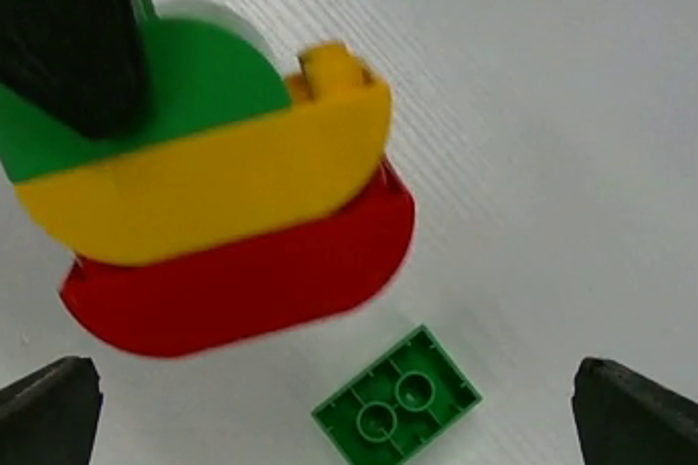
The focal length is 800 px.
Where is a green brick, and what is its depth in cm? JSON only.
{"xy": [411, 393], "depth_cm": 26.8}
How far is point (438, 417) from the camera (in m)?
0.265
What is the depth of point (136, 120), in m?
0.125
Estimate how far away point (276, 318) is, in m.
0.145
